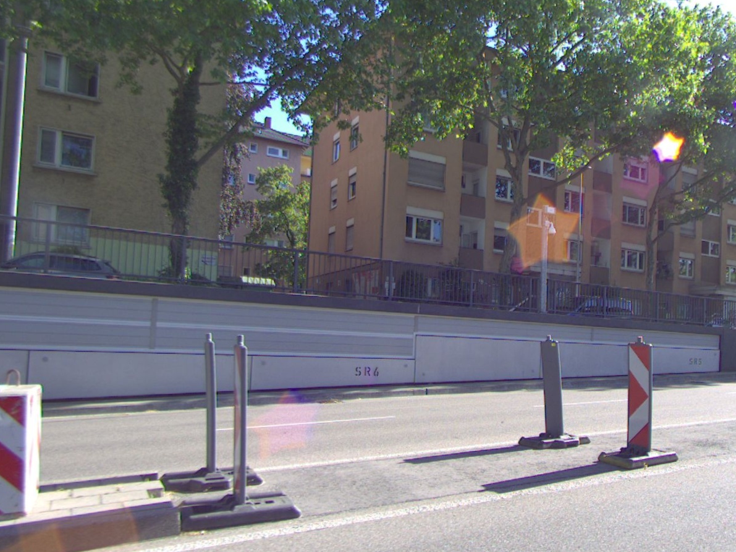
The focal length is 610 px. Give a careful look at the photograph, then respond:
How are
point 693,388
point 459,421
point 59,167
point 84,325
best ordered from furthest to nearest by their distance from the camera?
point 59,167 → point 693,388 → point 84,325 → point 459,421

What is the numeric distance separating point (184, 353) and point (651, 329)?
1405 centimetres

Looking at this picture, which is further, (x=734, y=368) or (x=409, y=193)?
(x=409, y=193)

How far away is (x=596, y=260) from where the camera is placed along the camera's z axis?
3624 cm

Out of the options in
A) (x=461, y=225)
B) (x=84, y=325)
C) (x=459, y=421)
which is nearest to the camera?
(x=459, y=421)

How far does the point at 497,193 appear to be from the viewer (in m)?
33.0

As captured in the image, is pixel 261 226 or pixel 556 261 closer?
pixel 556 261

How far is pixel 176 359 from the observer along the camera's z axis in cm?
1288

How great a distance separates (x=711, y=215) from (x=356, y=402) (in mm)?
37714

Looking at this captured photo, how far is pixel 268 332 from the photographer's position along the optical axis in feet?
45.0

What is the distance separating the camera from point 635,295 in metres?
36.8

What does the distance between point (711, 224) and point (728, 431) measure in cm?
3844

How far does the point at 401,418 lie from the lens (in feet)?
30.3

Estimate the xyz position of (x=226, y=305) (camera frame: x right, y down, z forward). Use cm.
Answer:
(-295, 63, 1340)

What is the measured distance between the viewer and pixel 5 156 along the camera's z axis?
24138 mm

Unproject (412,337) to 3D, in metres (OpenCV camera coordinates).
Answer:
(1.12, 1.47, 15.11)

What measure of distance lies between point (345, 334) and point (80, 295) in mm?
5400

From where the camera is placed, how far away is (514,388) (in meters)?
14.3

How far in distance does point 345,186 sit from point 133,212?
12.9 m

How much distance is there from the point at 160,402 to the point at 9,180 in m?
16.1

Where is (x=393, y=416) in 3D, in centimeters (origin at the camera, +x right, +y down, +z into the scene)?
(40, 209, 935)

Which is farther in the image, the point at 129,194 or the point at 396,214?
the point at 396,214

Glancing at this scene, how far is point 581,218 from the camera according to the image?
3518 cm
